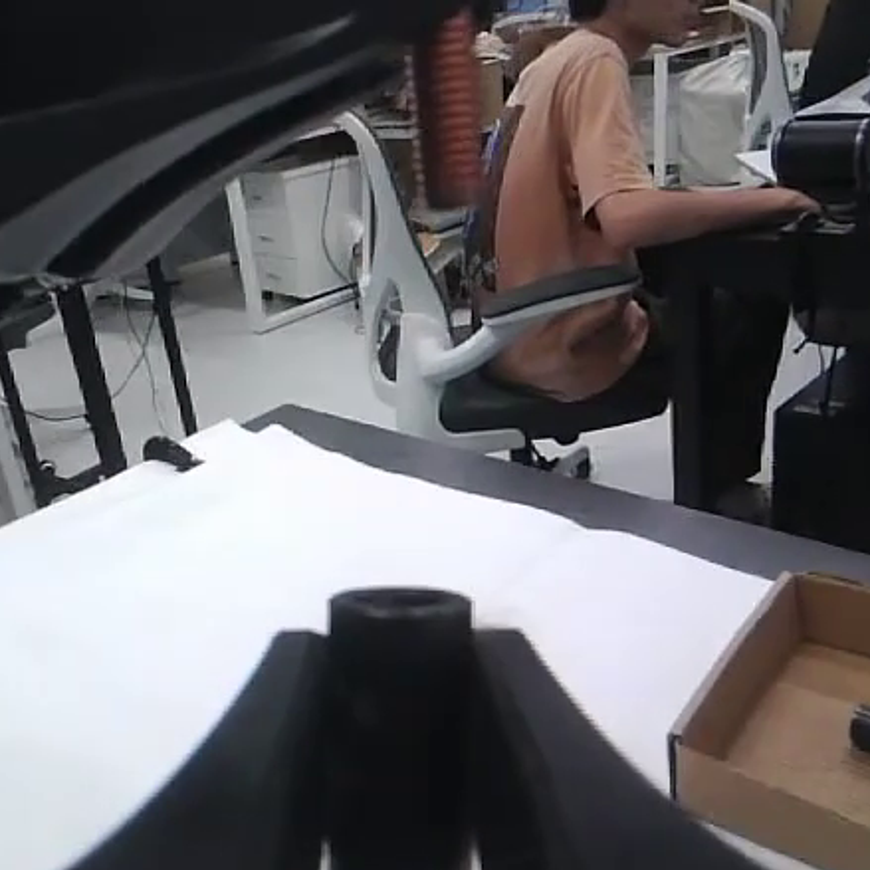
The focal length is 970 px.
the sleeve longest dimension: 201 millimetres
the sleeve compared to the cardboard box @ (x=750, y=712), nearer: the cardboard box
the sleeve width, estimated: 99 millimetres
the sleeve @ (x=601, y=127) to the cardboard box @ (x=750, y=712) straight line: 1077 millimetres
